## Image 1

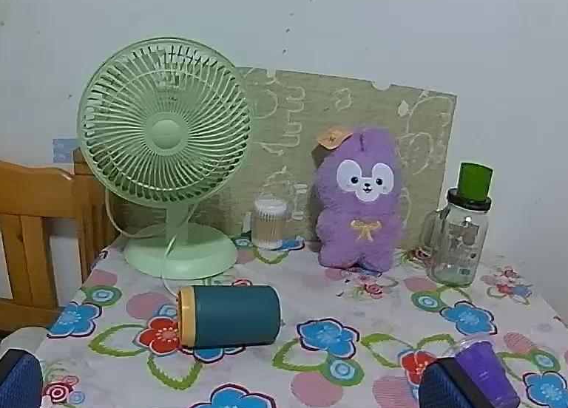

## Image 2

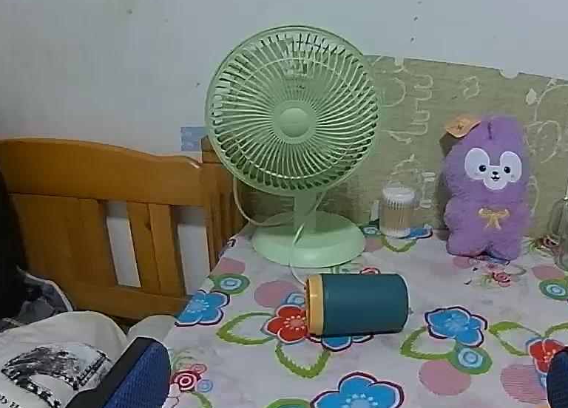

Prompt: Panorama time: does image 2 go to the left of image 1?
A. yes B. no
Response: A

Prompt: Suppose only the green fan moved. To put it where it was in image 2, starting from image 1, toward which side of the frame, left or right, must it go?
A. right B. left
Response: A

